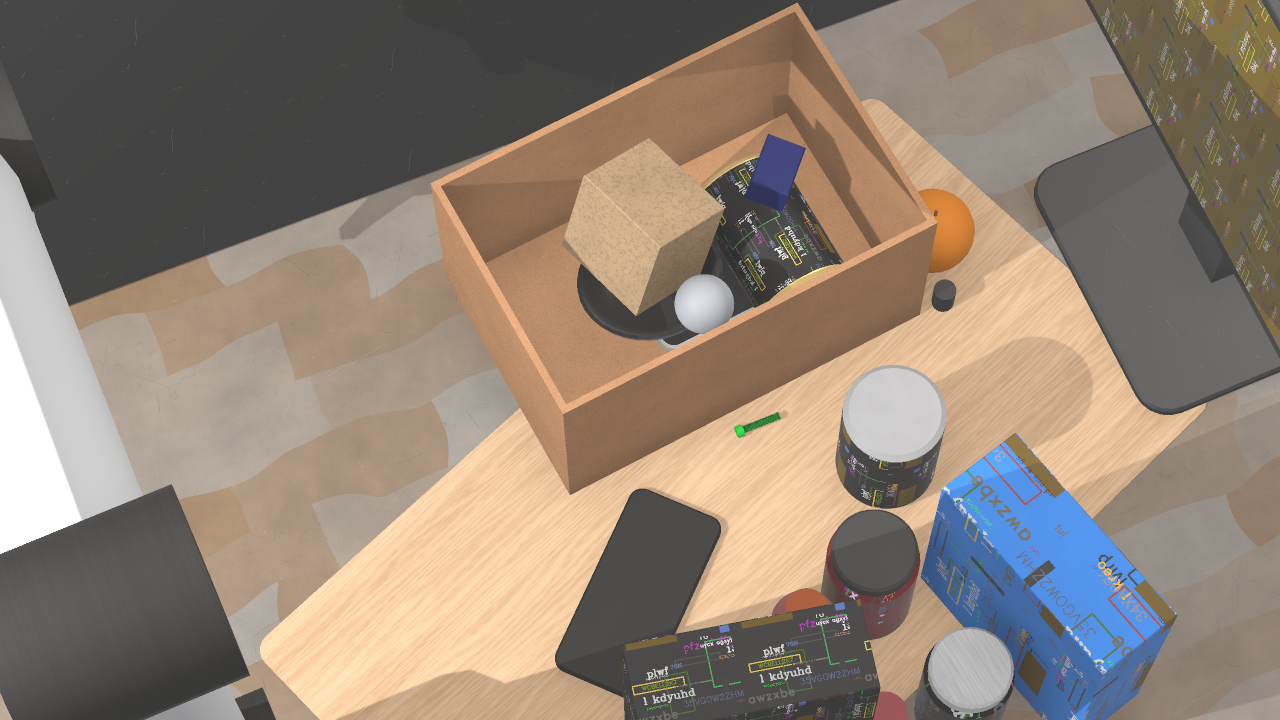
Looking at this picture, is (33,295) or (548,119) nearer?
(33,295)

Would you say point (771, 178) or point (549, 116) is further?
point (549, 116)

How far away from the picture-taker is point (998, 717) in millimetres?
2222

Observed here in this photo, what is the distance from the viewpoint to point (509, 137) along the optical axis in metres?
2.833

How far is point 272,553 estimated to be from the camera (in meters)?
2.339

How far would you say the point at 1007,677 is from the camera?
85.91 inches

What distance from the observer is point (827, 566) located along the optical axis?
2.231 metres

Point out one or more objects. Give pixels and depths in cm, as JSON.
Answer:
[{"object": "cap", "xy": [943, 295], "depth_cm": 238.5}, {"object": "phone", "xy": [637, 586], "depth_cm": 231.8}]

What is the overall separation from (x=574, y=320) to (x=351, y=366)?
6.75 inches

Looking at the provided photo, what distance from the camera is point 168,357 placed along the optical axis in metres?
2.397

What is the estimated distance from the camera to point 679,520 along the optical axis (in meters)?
2.336

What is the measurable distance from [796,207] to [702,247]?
9.4 centimetres

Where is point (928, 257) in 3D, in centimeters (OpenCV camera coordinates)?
(20.9, -7.4, 230.0)

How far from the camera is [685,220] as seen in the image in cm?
225.7

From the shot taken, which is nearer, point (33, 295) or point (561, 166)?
point (33, 295)

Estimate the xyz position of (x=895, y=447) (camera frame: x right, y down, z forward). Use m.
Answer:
(0.181, 0.062, 2.248)

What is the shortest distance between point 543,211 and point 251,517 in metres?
0.316

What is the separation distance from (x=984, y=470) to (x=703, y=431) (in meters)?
0.290
